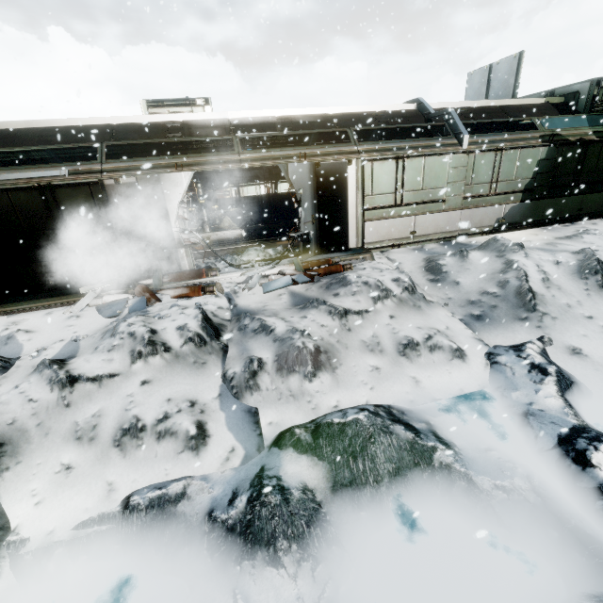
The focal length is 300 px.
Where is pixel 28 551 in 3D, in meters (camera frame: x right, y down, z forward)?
(-3.15, 2.89, 3.49)

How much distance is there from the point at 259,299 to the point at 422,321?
3912mm

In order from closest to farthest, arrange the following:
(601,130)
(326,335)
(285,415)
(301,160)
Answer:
(285,415)
(326,335)
(301,160)
(601,130)

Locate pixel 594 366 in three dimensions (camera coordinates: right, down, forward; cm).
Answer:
(533, 119, 548)

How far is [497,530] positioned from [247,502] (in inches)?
113

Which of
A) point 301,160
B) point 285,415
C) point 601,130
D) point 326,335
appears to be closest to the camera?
point 285,415

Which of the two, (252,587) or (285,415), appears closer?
(252,587)

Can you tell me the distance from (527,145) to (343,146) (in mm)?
6330

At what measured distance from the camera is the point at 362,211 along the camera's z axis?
9695mm

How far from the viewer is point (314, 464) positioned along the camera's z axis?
13.0ft

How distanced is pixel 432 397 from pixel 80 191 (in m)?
9.25

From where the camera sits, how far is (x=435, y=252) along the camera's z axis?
383 inches

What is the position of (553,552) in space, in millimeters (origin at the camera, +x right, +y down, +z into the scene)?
(2668, 2658, 3191)

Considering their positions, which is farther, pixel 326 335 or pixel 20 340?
pixel 20 340

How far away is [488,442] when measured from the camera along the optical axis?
174 inches

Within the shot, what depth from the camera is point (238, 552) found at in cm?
327

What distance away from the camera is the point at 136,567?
3.38 meters

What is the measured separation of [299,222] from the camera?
28.2ft

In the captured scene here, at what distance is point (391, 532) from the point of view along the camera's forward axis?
3531 millimetres

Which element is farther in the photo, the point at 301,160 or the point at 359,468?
the point at 301,160

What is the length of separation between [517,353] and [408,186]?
6124mm

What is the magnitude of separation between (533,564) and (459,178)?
9.99 metres

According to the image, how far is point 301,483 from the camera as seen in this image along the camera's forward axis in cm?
372
